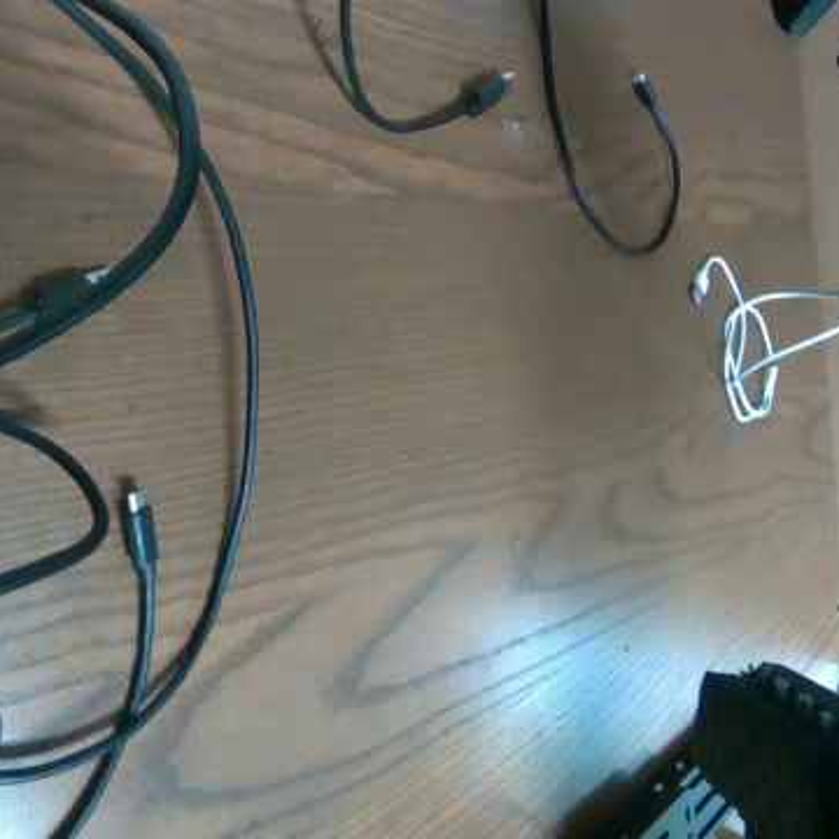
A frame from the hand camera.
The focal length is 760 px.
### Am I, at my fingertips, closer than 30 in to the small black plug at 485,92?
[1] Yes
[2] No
[1]

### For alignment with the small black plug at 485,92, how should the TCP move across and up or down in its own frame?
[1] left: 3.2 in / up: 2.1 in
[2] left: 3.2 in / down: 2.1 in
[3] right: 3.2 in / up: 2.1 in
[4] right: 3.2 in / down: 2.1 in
[3]

